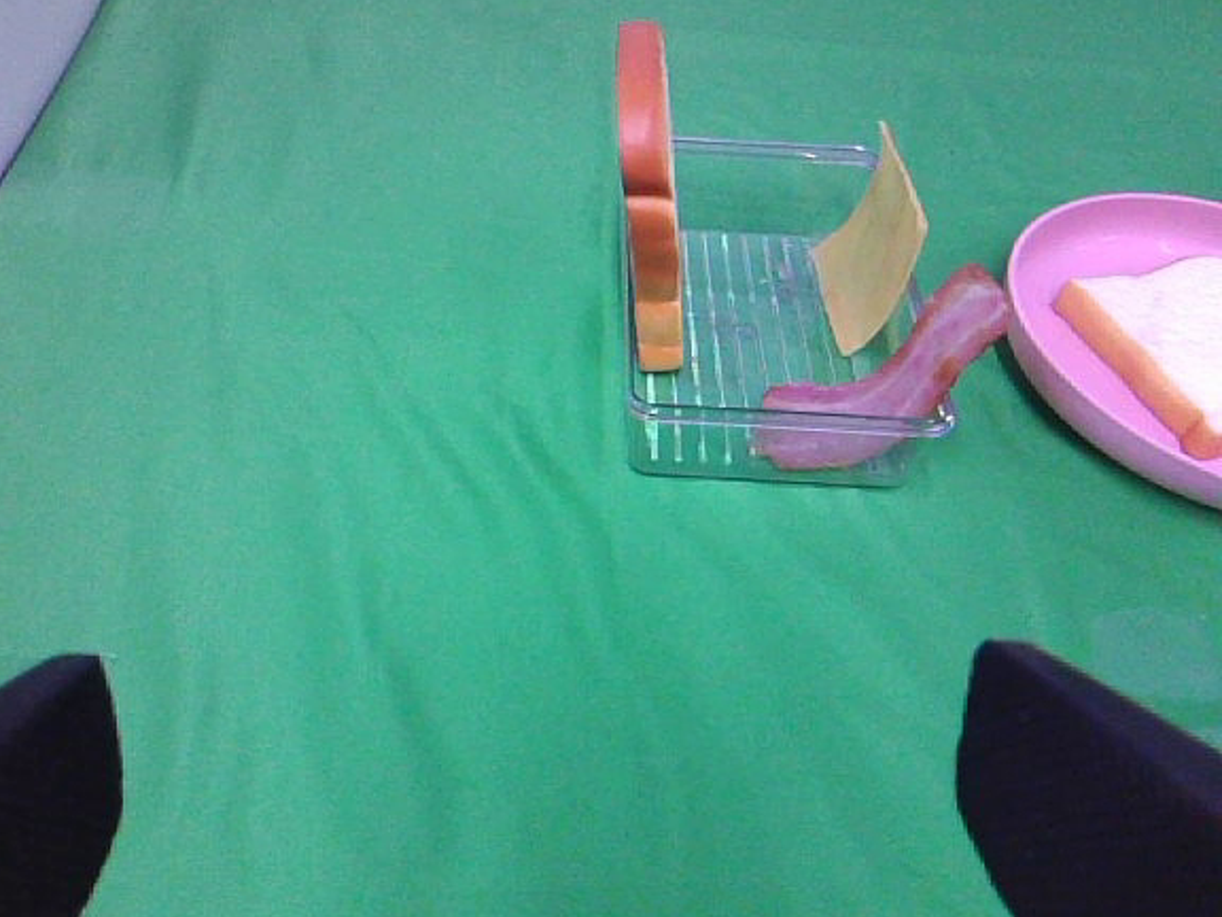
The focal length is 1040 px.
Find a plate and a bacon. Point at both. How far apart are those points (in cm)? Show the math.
Plate: pixel (1121, 232), depth ~ 56.6 cm
Bacon: pixel (964, 317), depth ~ 43.0 cm
Difference across the image ~ 15.1 cm
Depth difference = 56.6 - 43.0 = 13.6 cm
Total distance = sqrt(difference across the image**2 + depth difference**2) = sqrt(15.1**2 + 13.6**2) = 20.3 cm
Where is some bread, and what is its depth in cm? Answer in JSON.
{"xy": [1153, 323], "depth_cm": 50.1}
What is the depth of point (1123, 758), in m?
0.09
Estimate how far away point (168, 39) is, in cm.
67.4
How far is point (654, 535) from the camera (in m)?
0.44
